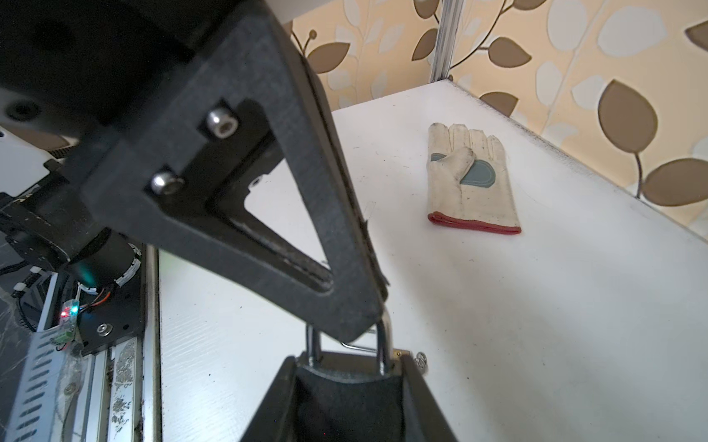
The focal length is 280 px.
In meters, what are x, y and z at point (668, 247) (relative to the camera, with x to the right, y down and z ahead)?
(0.442, 0.035, 0.402)

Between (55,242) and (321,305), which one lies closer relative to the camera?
(321,305)

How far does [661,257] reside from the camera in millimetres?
393

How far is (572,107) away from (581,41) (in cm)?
10.3

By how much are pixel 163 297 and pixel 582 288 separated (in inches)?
20.95

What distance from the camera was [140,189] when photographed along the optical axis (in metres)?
0.07

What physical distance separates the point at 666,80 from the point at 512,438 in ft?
1.67

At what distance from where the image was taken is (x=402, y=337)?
1.066 ft

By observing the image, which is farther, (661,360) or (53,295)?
(53,295)

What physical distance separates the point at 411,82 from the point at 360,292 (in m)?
0.82

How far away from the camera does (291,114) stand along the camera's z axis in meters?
0.07

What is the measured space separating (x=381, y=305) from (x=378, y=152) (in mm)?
489

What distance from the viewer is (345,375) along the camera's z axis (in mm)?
77

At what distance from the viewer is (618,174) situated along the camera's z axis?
497 millimetres

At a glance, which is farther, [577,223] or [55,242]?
[577,223]

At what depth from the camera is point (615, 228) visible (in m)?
0.42

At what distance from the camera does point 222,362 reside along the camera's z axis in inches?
12.16

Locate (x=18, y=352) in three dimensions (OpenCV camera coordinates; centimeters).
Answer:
(-37.0, 13.6, 30.8)

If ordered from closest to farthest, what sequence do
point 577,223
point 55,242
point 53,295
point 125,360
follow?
point 55,242 → point 125,360 → point 53,295 → point 577,223

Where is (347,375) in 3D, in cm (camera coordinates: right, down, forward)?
(-0.2, 3.9, 7.7)

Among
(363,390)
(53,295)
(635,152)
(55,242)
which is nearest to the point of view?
(363,390)

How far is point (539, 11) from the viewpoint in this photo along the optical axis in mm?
524

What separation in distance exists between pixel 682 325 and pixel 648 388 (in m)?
0.10
